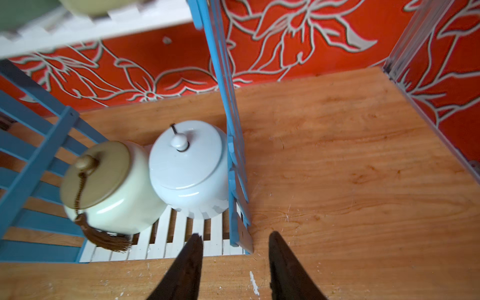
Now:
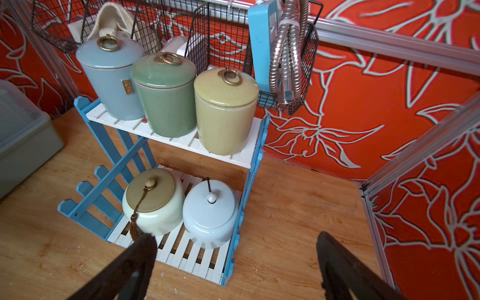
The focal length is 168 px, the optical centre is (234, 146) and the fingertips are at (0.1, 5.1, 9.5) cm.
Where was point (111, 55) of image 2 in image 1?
out of view
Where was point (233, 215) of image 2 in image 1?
[223, 155]
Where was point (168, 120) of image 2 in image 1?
out of view
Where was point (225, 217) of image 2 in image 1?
[212, 162]
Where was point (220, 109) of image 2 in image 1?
out of view
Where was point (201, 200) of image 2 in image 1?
[167, 153]
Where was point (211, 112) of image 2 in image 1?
out of view
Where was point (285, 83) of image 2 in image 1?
out of view
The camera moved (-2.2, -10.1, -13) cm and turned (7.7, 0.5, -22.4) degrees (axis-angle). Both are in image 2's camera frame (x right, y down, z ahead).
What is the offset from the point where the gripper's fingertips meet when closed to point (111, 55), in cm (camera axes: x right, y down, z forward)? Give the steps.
Match in image 1: out of view, so can't triangulate
Depth by eye ≈ 21.0 cm
Right of the camera ≈ -15.5 cm
Down from the camera ≈ -10.6 cm
From the fingertips = (right, down, depth) − fingertips = (-15.5, -10.6, 21.0) − (0.1, 5.1, 9.5) = (-15.6, -15.7, 11.5) cm
Between the fingers? no
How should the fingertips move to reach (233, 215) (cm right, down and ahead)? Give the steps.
Match in image 1: (223, 155)
Lens distortion: small, but non-square pixels can throw off triangulation
Depth by eye ≈ 34.5 cm
Right of the camera ≈ -0.3 cm
Down from the camera ≈ 13.3 cm
From the fingertips = (right, down, depth) − fingertips = (-0.3, 13.3, 34.5) − (0.1, 5.1, 9.5) = (-0.4, 8.2, 25.0) cm
Between the fingers? no
